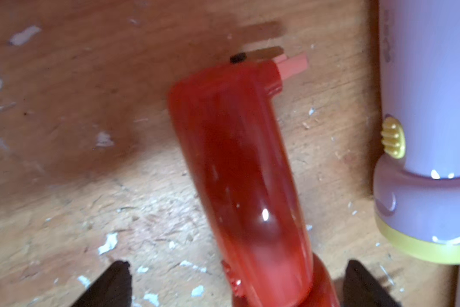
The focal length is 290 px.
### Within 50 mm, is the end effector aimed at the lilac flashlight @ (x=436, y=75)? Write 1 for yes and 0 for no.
0

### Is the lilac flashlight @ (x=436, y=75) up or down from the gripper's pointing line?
up

